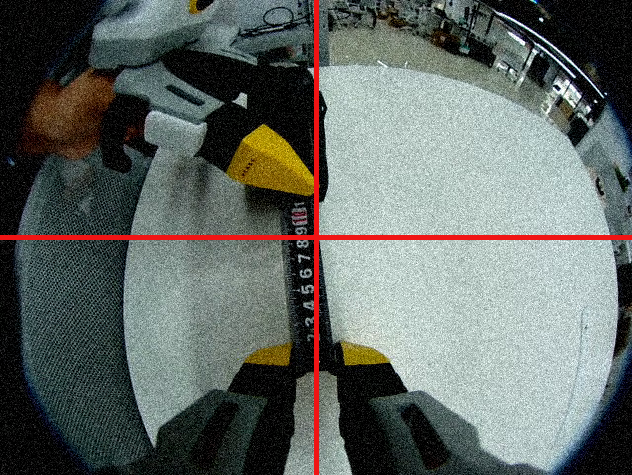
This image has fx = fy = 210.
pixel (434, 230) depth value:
6 in
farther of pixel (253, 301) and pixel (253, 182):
pixel (253, 301)
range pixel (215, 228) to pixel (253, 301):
3 in
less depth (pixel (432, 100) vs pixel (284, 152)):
pixel (284, 152)
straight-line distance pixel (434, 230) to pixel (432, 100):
8 in
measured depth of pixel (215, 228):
6 in
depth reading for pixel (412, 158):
7 in
